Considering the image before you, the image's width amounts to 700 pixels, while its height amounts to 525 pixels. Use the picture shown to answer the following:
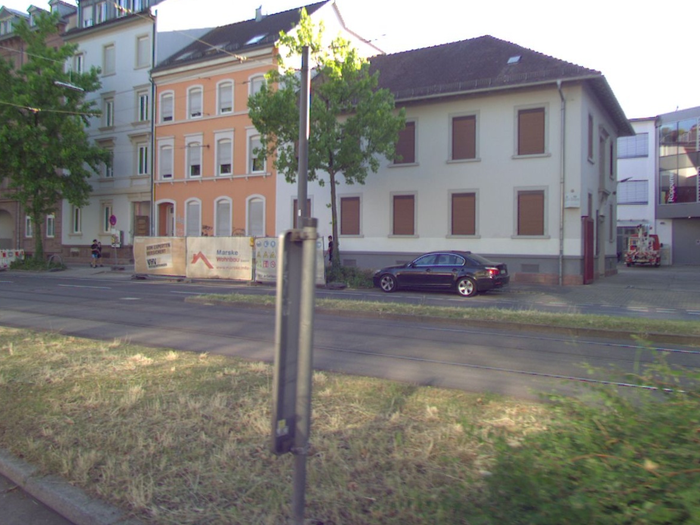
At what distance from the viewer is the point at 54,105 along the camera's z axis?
3251 centimetres

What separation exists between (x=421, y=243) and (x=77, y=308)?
51.0ft

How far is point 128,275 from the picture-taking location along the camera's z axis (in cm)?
3128

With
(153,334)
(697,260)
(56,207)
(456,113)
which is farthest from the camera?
(697,260)

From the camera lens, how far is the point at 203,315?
45.5 feet

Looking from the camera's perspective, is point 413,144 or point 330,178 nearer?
point 330,178

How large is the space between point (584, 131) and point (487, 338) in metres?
16.5

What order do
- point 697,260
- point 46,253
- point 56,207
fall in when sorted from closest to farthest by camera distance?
point 56,207, point 46,253, point 697,260

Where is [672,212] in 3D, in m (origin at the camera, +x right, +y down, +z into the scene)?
(25.17, -3.84, 47.40)

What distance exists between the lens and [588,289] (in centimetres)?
2307

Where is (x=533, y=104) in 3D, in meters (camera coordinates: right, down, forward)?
(7.42, -6.25, 24.11)

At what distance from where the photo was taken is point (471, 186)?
2542cm

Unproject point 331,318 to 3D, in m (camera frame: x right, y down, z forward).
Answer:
(-0.42, 1.22, 13.35)

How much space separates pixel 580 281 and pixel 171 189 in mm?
22945

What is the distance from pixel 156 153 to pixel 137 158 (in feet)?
6.63

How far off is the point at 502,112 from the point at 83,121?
2815cm

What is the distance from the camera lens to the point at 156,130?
35.0 meters

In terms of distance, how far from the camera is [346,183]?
28.5 metres

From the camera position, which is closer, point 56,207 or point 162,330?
point 162,330

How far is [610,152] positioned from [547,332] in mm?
23026

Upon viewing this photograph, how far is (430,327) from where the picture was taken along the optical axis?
39.6 ft

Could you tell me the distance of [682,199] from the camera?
4936 cm

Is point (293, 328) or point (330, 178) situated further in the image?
point (330, 178)
